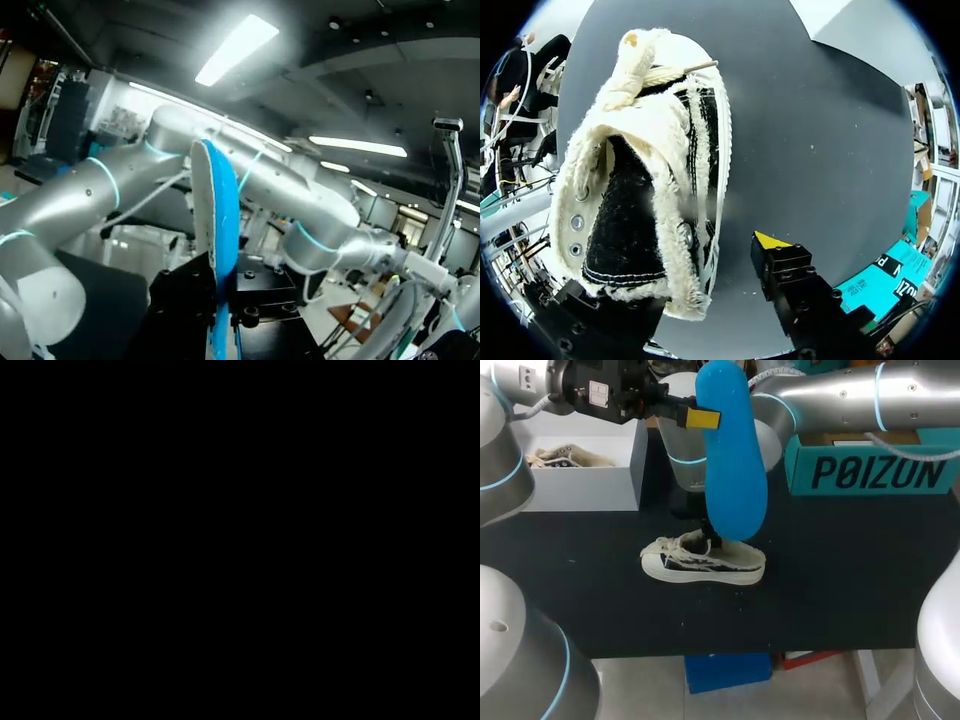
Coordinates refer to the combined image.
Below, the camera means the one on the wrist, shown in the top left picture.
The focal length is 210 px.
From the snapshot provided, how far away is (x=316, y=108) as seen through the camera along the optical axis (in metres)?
4.629

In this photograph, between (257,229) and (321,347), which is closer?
(321,347)

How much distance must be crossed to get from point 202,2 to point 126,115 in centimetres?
444.2

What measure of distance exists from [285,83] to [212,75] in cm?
142.1

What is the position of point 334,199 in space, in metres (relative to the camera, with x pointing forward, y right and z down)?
(0.410, 0.201, 0.041)

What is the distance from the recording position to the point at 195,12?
209.0 cm

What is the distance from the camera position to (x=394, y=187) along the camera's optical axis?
20.497ft

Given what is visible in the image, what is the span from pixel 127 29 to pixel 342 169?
762.2 cm

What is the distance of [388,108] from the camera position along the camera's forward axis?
125.43 inches

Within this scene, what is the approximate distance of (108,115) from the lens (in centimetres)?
510.0

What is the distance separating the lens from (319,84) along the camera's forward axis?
3138 millimetres

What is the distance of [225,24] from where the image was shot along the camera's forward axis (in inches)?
92.76

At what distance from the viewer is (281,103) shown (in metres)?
5.228

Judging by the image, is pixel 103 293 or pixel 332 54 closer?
pixel 103 293

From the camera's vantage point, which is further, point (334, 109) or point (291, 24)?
point (334, 109)

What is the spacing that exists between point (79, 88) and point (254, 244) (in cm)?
233.2

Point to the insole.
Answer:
[212, 232]

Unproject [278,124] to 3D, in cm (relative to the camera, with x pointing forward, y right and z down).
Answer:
(666.0, 128.6, -181.8)
